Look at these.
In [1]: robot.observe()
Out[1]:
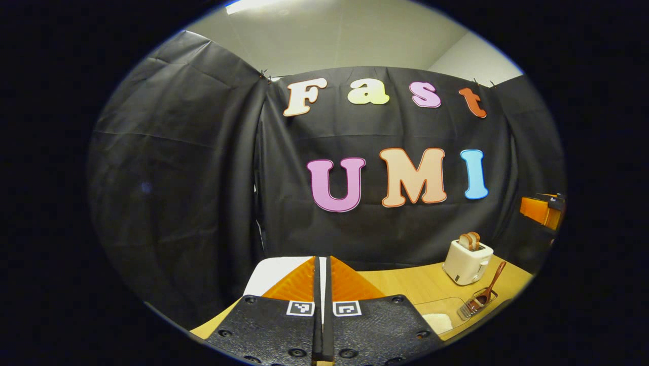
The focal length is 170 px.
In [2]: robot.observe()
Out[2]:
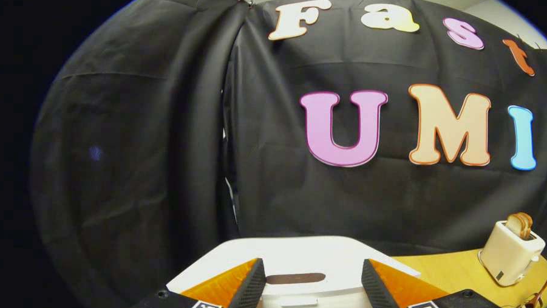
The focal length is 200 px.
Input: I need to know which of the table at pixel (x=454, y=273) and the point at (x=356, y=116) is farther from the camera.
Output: The point at (x=356, y=116)
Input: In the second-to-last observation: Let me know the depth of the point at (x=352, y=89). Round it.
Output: 30 in
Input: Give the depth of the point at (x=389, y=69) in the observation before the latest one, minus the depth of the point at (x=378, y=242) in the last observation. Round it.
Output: 5 in
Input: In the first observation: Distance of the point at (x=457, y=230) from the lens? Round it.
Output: 23 in
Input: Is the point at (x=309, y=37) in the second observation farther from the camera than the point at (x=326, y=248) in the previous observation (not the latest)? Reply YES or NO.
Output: NO
